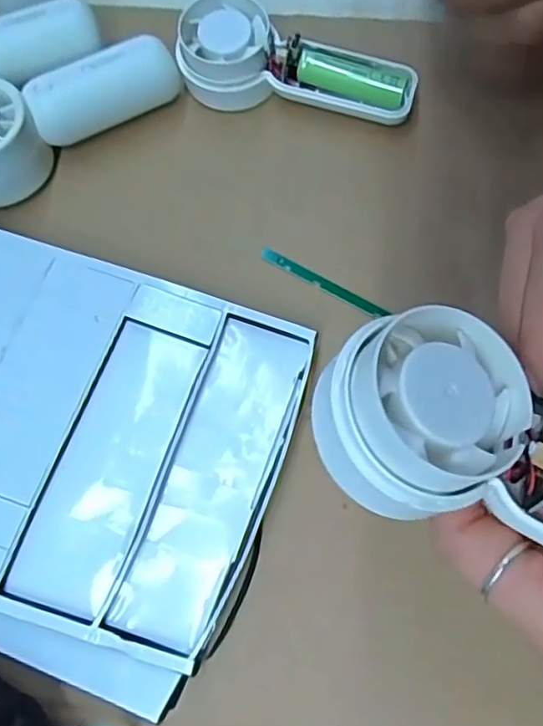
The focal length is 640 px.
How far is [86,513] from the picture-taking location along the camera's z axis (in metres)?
0.251

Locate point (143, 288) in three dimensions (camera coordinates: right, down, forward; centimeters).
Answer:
(-5.0, -3.1, 26.3)

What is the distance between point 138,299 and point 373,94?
14.1cm

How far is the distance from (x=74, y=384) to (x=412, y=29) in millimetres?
231

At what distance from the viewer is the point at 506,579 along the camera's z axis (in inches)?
6.04

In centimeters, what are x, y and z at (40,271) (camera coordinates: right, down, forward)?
(-9.2, -3.8, 27.0)

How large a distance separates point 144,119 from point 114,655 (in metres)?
0.227

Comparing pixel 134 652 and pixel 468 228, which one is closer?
pixel 134 652

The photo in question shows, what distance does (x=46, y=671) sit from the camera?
24.2cm

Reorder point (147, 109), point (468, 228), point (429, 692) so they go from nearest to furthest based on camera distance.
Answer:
1. point (429, 692)
2. point (468, 228)
3. point (147, 109)

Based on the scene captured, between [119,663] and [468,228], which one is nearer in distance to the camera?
[119,663]

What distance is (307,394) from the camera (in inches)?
10.34

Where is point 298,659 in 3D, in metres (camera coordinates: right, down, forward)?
(0.011, 0.108, 0.242)

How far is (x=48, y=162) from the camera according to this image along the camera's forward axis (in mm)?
298

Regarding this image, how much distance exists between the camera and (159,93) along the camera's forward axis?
0.976ft

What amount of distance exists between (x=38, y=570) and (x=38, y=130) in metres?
0.181

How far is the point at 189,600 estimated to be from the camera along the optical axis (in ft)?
0.790

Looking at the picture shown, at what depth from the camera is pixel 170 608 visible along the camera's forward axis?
0.241 meters

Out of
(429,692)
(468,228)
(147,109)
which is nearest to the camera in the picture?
(429,692)

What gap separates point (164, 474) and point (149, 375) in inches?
1.54

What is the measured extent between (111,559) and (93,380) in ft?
0.219

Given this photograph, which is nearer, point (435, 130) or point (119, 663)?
point (119, 663)

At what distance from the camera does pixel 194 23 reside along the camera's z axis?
0.951 feet
